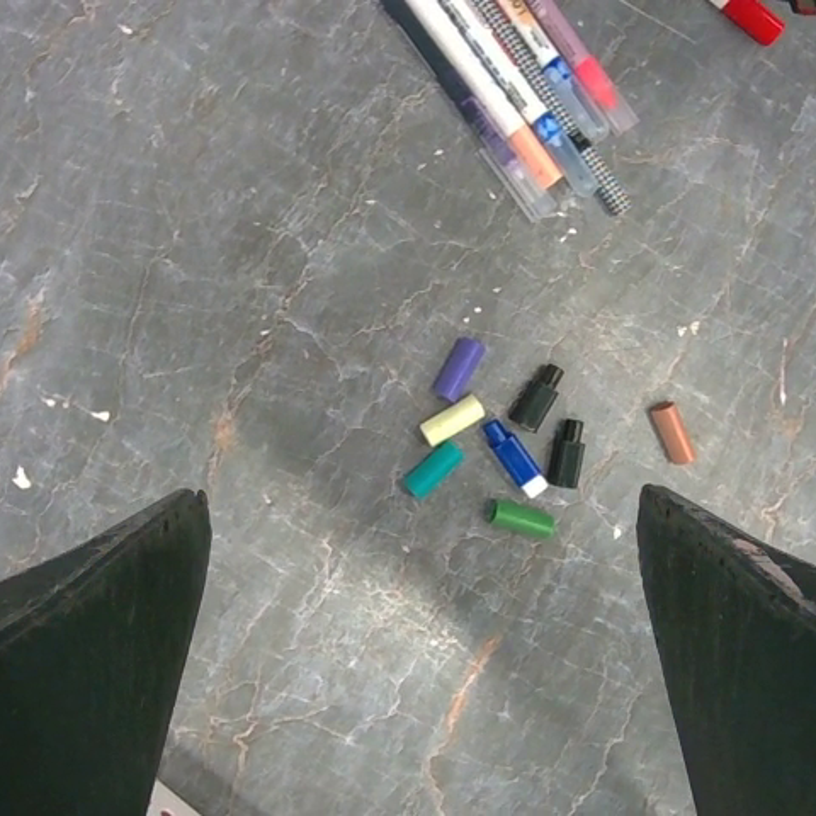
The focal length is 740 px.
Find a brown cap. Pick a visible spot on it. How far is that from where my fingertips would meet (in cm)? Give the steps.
Where the fingertips would meet: at (419, 502), depth ≈ 14.9 cm
Brown cap: at (665, 417), depth ≈ 36.1 cm
Ahead = object depth − fingertip depth = 36.1 − 14.9 = 21.2 cm
Right of the fingertips ≈ 11.8 cm
Down from the fingertips ≈ -1.5 cm
Distance = √(ahead² + right² + down²) = √(21.2² + 11.8² + (-1.5)²) = 24.3 cm
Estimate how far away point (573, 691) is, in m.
0.374
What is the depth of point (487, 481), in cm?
36.3
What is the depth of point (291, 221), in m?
0.348
